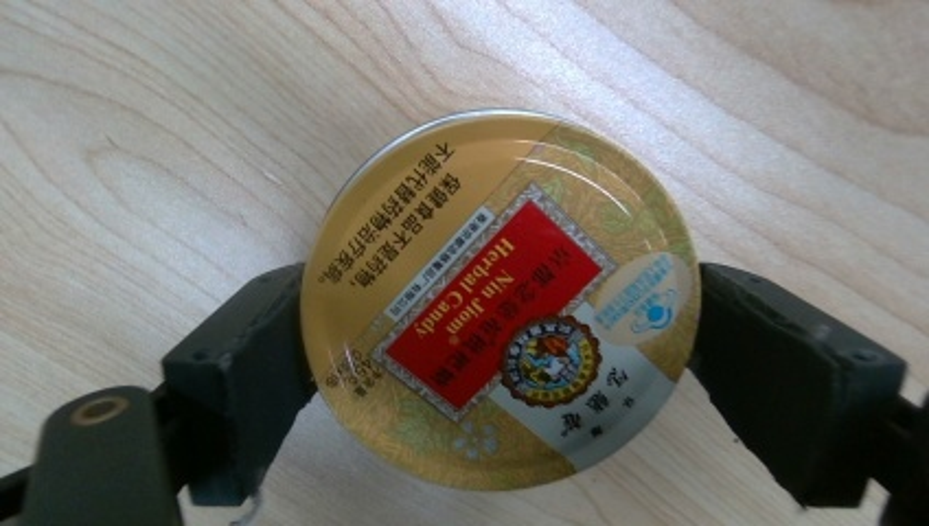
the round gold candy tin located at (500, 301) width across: 5.8 centimeters
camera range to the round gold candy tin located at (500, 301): 7.6 centimeters
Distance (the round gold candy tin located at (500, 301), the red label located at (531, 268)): 1.0 centimeters
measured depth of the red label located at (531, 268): 6.8 centimeters
